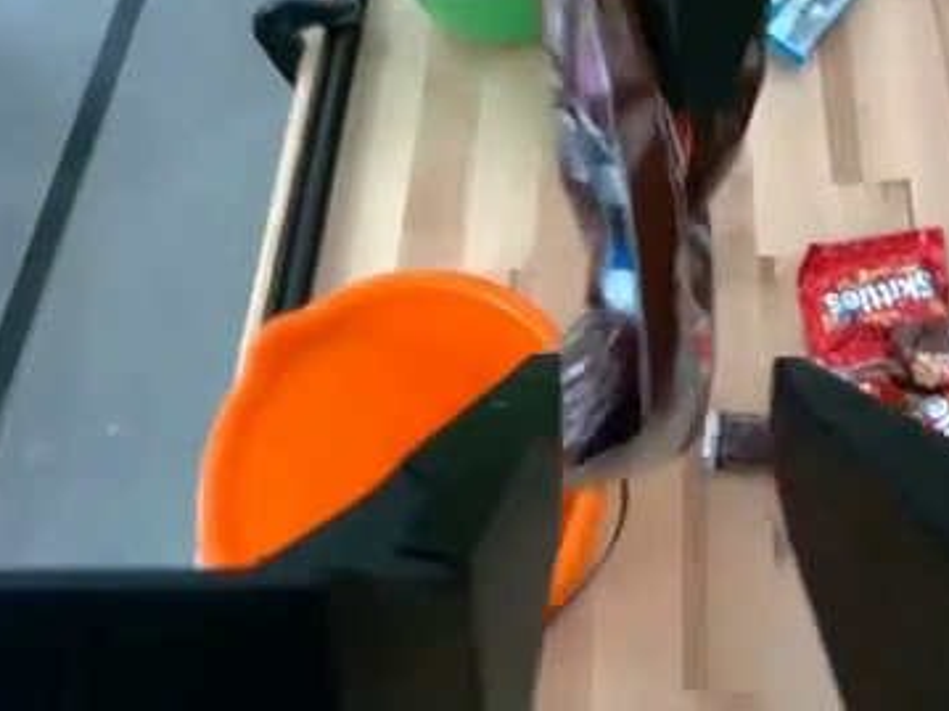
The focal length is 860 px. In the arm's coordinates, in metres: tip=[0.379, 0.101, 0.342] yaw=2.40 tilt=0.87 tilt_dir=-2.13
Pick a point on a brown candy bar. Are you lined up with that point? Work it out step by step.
Brown candy bar: at (625, 262)
Spot straight below the gripper: (671, 394)
Error right in the picture ≈ -0.004 m
Error up in the picture ≈ 0.014 m
Picture right, in the arm's axes = (cos(yaw), sin(yaw)) = (cos(2.40), sin(2.40)) = (-0.737, 0.675)
Picture up, in the arm's axes = (-sin(yaw), cos(yaw)) = (-0.675, -0.737)
Move = error right × picture right + error up × picture up = -0.004 × (-0.737, 0.675) + 0.014 × (-0.675, -0.737) = (-0.007, -0.013) m
Goal = tip + move = (0.379, 0.101) + (-0.007, -0.013) = (0.372, 0.088) m
Length of the move = √((-0.007)² + (-0.013)²) = 0.015 m
Lined up (within 0.02 m)? 0.015 < 0.02, so yes
